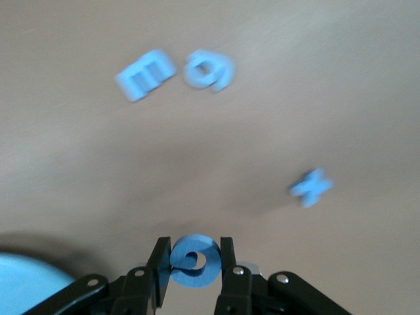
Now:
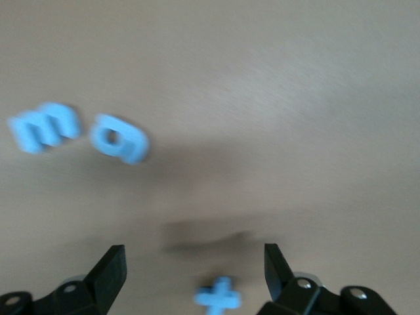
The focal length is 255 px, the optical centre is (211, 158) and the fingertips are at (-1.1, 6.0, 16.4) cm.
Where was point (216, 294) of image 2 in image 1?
[311, 180]
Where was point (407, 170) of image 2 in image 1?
out of view
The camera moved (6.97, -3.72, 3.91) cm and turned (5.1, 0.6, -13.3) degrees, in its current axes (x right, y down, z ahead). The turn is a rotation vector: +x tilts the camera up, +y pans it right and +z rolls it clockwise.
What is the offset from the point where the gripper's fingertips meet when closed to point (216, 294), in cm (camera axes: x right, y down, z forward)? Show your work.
Match in image 1: (311, 180)
Lens distortion: small
With the camera's turn undone = (311, 180) rotated by (-5.1, -0.6, 13.3) degrees = (299, 225)
Disparity in x = 299 - 216 = 83 px
Pixels from centre = 299 - 211 = 88 px
Depth = (focal length * move right - pixels from centre * move ahead) / disparity = (255 * 6.97 - 88 * 3.91) / 83 = (1777.35 - 344.08) / 83 = 1433.27 / 83 = 17.3 cm
Right of the camera = (x - centre x) * depth / focal length = (216 - 211) * 17.3 / 255 = 0.3 cm
Down from the camera = (y - centre y) * depth / focal length = (294 - 158) * 17.3 / 255 = 9.2 cm
Offset = (right, down, depth) - fingertips = (0.3, 9.2, 17.3) - (-1.1, 6.0, 16.4) = (1.4, 3.2, 0.9) cm
Is that point where the fingertips would close? no
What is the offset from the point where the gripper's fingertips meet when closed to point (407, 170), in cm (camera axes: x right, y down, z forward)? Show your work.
Match in image 1: out of view, so can't triangulate
Depth by eye ~ 17.0 cm
Right of the camera ~ 13.3 cm
Down from the camera ~ 0.8 cm
Offset = (right, down, depth) - fingertips = (13.3, 0.8, 17.0) - (-1.1, 6.0, 16.4) = (14.4, -5.2, 0.6) cm
Is that point where the fingertips would close? no
